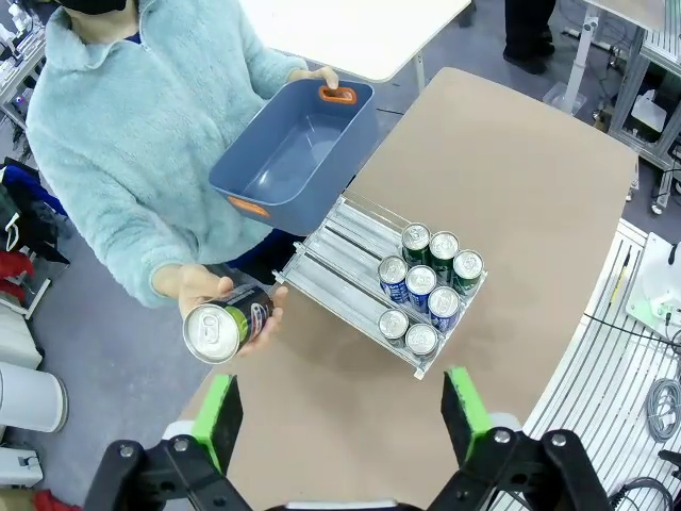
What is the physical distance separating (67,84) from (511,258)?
87.4 cm

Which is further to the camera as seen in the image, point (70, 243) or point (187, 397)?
point (70, 243)

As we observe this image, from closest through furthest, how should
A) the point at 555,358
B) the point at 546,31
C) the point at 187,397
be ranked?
the point at 555,358, the point at 187,397, the point at 546,31

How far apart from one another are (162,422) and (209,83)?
170.7cm

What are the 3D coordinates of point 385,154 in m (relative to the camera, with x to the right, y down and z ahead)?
(0.105, -0.251, 0.906)

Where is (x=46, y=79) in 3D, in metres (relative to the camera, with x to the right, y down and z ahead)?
(-0.467, -0.282, 0.425)

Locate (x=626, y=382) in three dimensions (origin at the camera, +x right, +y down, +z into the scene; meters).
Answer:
(0.670, 0.293, 0.696)

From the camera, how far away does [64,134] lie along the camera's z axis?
469 millimetres

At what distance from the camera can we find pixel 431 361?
686mm

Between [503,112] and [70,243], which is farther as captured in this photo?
[70,243]

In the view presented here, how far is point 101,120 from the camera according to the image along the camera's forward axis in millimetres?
497

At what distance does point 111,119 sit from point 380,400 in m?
0.690

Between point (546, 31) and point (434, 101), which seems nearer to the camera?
point (434, 101)

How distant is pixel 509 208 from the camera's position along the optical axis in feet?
2.572

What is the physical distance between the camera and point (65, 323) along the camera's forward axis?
2.079 meters

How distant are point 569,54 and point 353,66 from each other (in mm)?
1963

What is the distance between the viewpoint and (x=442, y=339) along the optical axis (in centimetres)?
70.2

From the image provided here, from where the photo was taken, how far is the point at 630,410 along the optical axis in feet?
2.191

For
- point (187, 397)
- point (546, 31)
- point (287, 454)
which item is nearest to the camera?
point (287, 454)

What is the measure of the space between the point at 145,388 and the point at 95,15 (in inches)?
73.01

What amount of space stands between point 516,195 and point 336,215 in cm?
41.0

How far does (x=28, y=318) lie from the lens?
6.922 ft

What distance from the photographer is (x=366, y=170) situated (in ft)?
2.948
